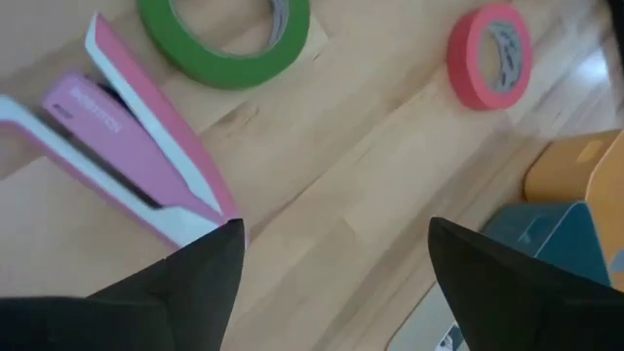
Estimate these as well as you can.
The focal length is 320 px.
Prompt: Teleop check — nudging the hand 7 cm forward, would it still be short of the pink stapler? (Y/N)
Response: Y

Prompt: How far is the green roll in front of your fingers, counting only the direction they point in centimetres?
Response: 14.0 cm

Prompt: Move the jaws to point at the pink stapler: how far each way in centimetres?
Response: Left 12.0 cm, then up 0.3 cm

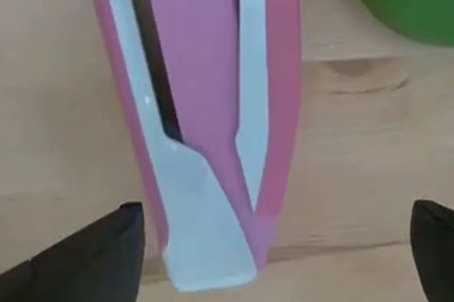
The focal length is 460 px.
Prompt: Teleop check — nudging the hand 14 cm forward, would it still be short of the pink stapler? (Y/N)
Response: N

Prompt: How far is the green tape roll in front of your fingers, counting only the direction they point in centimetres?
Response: 8.9 cm

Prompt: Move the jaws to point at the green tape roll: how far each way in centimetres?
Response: Right 7.0 cm, then up 4.0 cm

